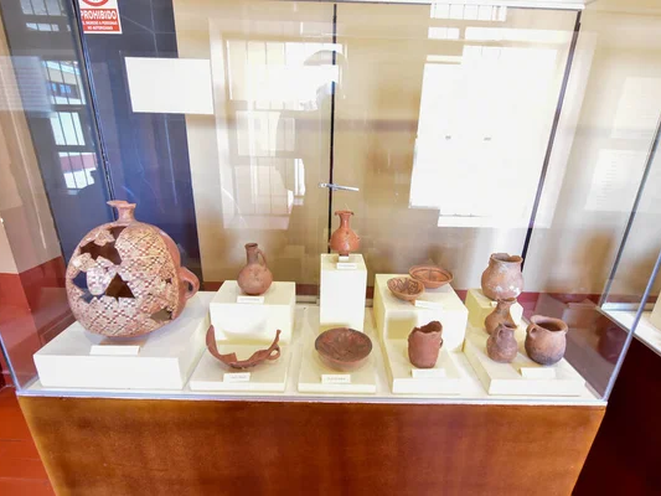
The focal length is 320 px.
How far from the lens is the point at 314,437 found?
0.91 meters

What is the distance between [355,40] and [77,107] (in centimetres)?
109

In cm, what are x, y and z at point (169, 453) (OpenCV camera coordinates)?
(-46, 58, 92)

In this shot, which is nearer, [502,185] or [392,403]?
[392,403]

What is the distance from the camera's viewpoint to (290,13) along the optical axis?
3.68 feet

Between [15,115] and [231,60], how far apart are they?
0.93 m

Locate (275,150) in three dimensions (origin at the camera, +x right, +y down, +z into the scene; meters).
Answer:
(-0.21, -0.38, 1.26)

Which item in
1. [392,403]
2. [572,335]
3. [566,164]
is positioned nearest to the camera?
[392,403]

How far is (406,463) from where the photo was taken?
0.94 meters

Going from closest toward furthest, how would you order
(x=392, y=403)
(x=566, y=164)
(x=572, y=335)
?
(x=392, y=403)
(x=572, y=335)
(x=566, y=164)

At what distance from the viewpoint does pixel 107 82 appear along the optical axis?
120cm

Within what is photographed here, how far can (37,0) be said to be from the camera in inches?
45.1

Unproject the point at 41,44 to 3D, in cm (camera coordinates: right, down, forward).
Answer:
(-106, -75, 120)

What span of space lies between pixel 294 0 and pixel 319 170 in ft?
1.89

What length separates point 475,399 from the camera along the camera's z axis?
0.89 metres

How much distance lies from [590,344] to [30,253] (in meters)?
2.31

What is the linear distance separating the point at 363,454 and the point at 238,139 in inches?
45.7

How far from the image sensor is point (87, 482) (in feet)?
3.18

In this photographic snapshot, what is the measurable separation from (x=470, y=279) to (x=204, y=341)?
3.73 feet

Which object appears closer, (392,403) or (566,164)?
(392,403)

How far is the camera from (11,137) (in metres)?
1.33

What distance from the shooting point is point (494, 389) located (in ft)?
2.97

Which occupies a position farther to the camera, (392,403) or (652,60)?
(652,60)
